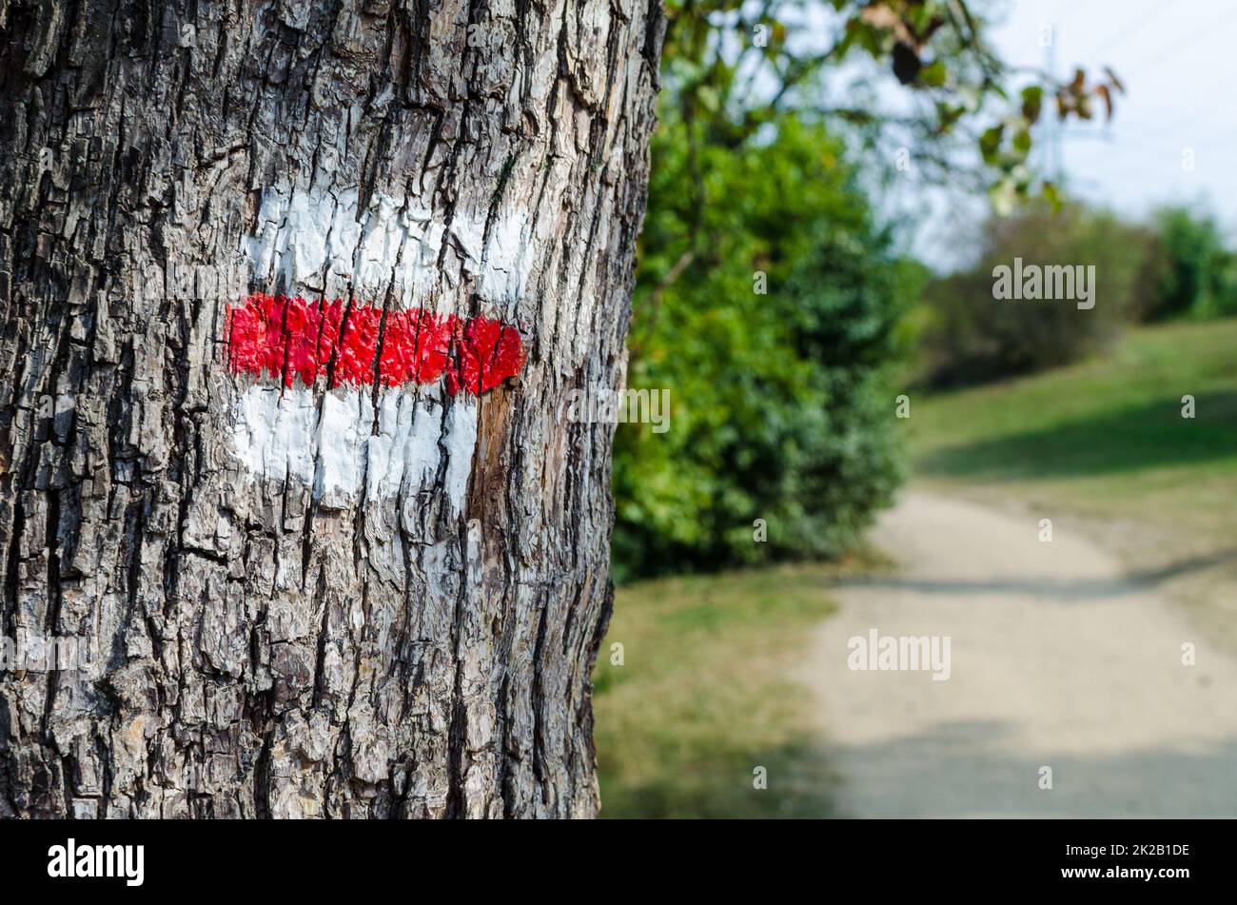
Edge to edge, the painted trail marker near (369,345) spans 110 mm.
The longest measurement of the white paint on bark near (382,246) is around 101 mm.
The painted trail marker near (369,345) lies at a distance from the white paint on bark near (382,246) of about 35 mm.
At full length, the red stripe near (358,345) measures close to 104 mm.
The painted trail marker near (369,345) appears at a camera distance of 575 mm.
